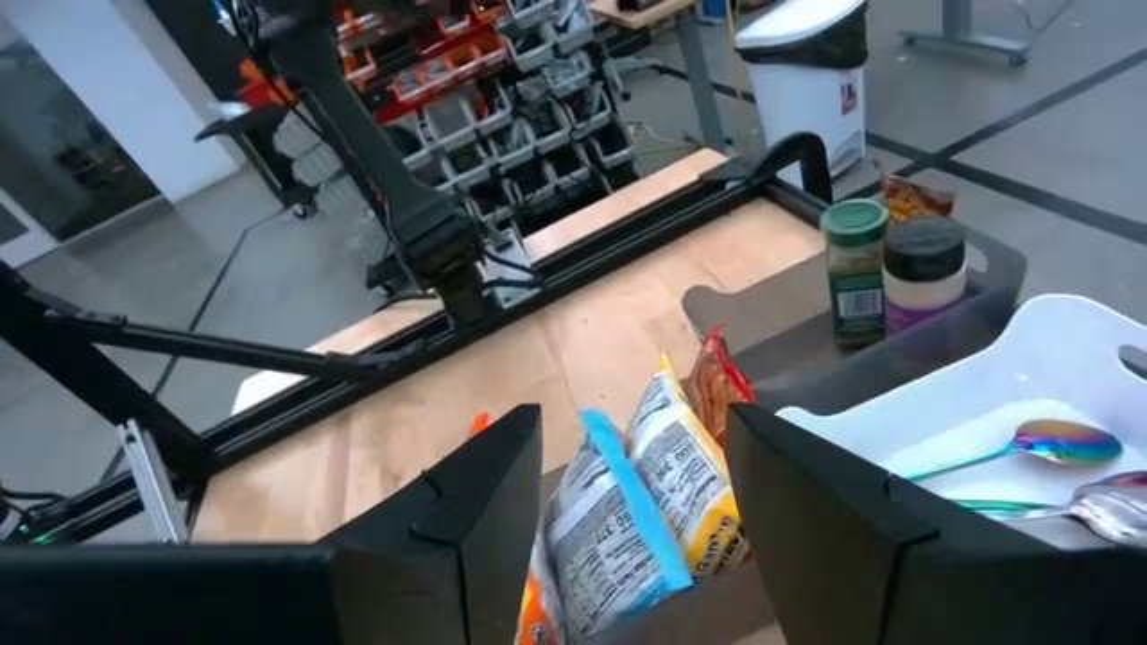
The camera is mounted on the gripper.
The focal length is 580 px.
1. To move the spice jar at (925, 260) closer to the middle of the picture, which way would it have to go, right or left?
left
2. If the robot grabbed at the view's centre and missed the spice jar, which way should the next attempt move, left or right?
right
